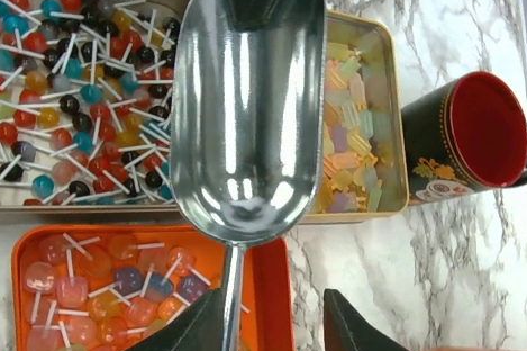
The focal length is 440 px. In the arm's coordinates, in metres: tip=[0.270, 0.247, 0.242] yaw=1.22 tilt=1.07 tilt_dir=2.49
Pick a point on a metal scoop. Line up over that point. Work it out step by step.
Metal scoop: pixel (246, 158)
Going straight down, the gripper lands at: (149, 300)
Error right in the image ≈ -0.004 m
Error up in the image ≈ 0.053 m
Image right, in the arm's axes = (cos(yaw), sin(yaw)) = (cos(1.22), sin(1.22)) = (0.344, 0.939)
Image up, in the arm's axes = (-sin(yaw), cos(yaw)) = (-0.939, 0.344)
Move = error right × image right + error up × image up = -0.004 × (0.344, 0.939) + 0.053 × (-0.939, 0.344) = (-0.051, 0.014) m
Goal = tip + move = (0.270, 0.247) + (-0.051, 0.014) = (0.219, 0.261) m
Distance to move = √((-0.051)² + 0.014²) = 0.053 m
Already lined up (within 0.02 m)? 0.053 ≥ 0.02, so no
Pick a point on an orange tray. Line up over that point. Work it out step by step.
Orange tray: pixel (266, 330)
Going straight down, the gripper lands at: (149, 300)
Error right in the image ≈ 0.096 m
Error up in the image ≈ -0.027 m
Image right, in the arm's axes = (cos(yaw), sin(yaw)) = (cos(1.22), sin(1.22)) = (0.344, 0.939)
Image up, in the arm's axes = (-sin(yaw), cos(yaw)) = (-0.939, 0.344)
Move = error right × image right + error up × image up = 0.096 × (0.344, 0.939) + (-0.027) × (-0.939, 0.344) = (0.058, 0.081) m
Goal = tip + move = (0.270, 0.247) + (0.058, 0.081) = (0.328, 0.328) m
Distance to move = √(0.058² + 0.081²) = 0.100 m
Already lined up (within 0.02 m)? 0.100 ≥ 0.02, so no
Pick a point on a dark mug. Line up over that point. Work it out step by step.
Dark mug: pixel (465, 133)
Going straight down, the gripper lands at: (149, 300)
Error right in the image ≈ 0.265 m
Error up in the image ≈ 0.149 m
Image right, in the arm's axes = (cos(yaw), sin(yaw)) = (cos(1.22), sin(1.22)) = (0.344, 0.939)
Image up, in the arm's axes = (-sin(yaw), cos(yaw)) = (-0.939, 0.344)
Move = error right × image right + error up × image up = 0.265 × (0.344, 0.939) + 0.149 × (-0.939, 0.344) = (-0.049, 0.300) m
Goal = tip + move = (0.270, 0.247) + (-0.049, 0.300) = (0.221, 0.547) m
Distance to move = √((-0.049)² + 0.300²) = 0.304 m
Already lined up (within 0.02 m)? 0.304 ≥ 0.02, so no
